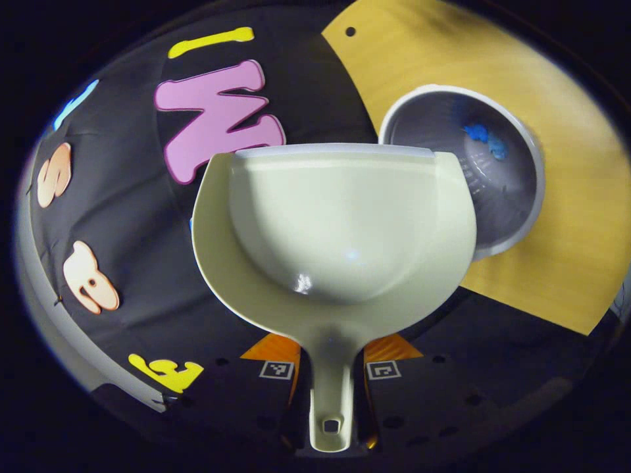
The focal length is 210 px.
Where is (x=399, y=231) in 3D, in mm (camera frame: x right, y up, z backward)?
(61, 4, -149)

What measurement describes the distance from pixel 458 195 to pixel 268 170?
14.4 centimetres

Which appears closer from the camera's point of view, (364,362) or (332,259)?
(364,362)

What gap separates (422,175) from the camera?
0.471ft

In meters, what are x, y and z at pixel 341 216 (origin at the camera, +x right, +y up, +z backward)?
(0.018, 0.016, -0.153)

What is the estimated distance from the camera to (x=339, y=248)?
6.08 inches

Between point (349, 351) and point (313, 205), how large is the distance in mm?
113

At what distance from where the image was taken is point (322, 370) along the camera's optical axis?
96 mm

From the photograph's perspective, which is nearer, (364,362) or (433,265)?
(364,362)

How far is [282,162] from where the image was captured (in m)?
0.154

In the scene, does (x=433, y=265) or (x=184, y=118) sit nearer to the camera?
(x=433, y=265)

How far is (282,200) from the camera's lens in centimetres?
15.8

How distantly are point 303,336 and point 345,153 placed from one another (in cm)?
14.1

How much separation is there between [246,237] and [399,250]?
0.118 meters

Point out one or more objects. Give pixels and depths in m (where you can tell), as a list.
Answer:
- garbage bin (488, 164)
- table (567, 217)
- dustpan (337, 230): 0.154 m

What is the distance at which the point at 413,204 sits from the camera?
0.480ft

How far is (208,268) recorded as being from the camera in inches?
4.99

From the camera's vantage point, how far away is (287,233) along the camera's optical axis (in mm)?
159
